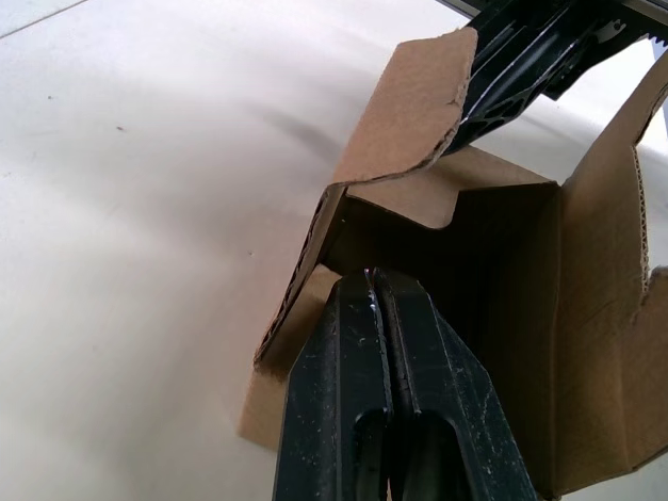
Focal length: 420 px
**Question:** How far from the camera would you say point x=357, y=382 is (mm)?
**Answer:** It's 60 millimetres away.

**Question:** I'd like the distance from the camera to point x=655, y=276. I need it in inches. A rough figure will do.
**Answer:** About 3 inches from the camera.

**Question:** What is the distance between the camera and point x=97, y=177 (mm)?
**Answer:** It's 161 millimetres away.

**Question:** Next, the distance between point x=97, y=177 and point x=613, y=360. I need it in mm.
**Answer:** Looks like 173 millimetres.

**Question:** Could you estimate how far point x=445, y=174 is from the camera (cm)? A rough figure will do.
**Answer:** Close to 12 centimetres.

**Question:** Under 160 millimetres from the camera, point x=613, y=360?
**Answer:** Yes.

